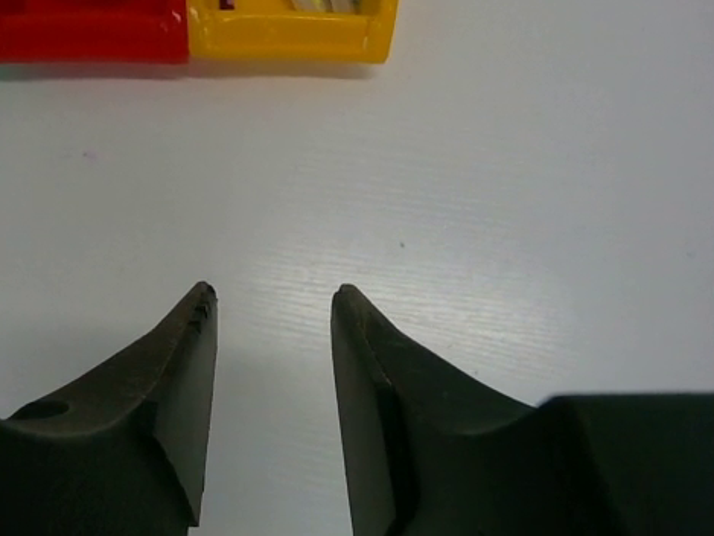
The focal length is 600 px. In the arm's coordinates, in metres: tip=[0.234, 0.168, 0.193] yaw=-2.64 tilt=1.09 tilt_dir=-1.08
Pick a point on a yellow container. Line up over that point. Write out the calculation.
Yellow container: pixel (262, 29)
Spot straight below the gripper: (272, 332)
Error right in the picture ≈ -0.005 m
Error up in the picture ≈ 0.166 m
Picture right, in the arm's axes = (cos(yaw), sin(yaw)) = (cos(-2.64), sin(-2.64)) = (-0.877, -0.481)
Picture up, in the arm's axes = (-sin(yaw), cos(yaw)) = (0.481, -0.877)
Move = error right × picture right + error up × picture up = -0.005 × (-0.877, -0.481) + 0.166 × (0.481, -0.877) = (0.084, -0.143) m
Target = tip + move = (0.234, 0.168) + (0.084, -0.143) = (0.318, 0.025) m
Distance to move = √(0.084² + (-0.143)²) = 0.166 m
Already lined up (within 0.02 m)? 0.166 ≥ 0.02, so no
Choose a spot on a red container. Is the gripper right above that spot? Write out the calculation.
Red container: pixel (28, 19)
Spot straight below the gripper: (272, 332)
Error right in the picture ≈ -0.134 m
Error up in the picture ≈ 0.169 m
Picture right, in the arm's axes = (cos(yaw), sin(yaw)) = (cos(-2.64), sin(-2.64)) = (-0.877, -0.481)
Picture up, in the arm's axes = (-sin(yaw), cos(yaw)) = (0.481, -0.877)
Move = error right × picture right + error up × picture up = -0.134 × (-0.877, -0.481) + 0.169 × (0.481, -0.877) = (0.199, -0.084) m
Target = tip + move = (0.234, 0.168) + (0.199, -0.084) = (0.433, 0.084) m
Distance to move = √(0.199² + (-0.084)²) = 0.216 m
Lined up (within 0.02 m)? 0.216 ≥ 0.02, so no
